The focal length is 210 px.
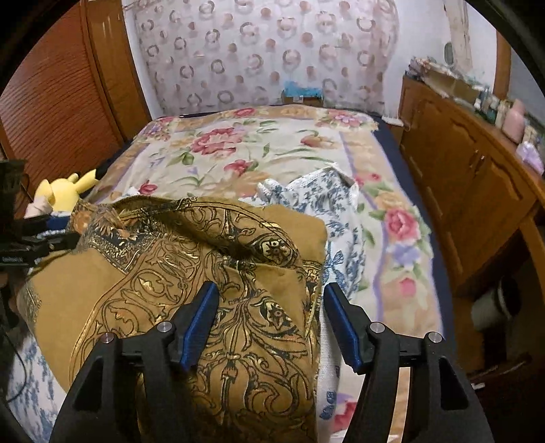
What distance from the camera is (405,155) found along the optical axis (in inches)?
56.89

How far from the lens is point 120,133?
3.250ft

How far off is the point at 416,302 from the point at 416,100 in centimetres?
155.1

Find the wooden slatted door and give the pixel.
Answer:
[57, 98]

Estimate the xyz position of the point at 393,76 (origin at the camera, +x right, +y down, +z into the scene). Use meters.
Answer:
(1.018, -1.306, 1.163)

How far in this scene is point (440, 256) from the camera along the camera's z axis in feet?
1.451

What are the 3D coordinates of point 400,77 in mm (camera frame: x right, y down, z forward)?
(1093, -1317, 1156)

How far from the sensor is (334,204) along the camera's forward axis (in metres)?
0.482

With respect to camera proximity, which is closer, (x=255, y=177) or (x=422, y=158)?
(x=255, y=177)

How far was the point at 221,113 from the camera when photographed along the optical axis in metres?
1.100

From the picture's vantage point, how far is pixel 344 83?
51.84 inches

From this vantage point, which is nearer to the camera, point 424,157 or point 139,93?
point 424,157

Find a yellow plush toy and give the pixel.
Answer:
(64, 191)

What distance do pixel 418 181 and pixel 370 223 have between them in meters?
1.167

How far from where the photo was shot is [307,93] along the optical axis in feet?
4.483

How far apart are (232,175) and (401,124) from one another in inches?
62.62

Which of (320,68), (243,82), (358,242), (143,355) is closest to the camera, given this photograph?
(143,355)

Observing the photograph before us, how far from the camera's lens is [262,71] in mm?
1389

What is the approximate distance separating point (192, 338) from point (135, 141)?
4.566 feet
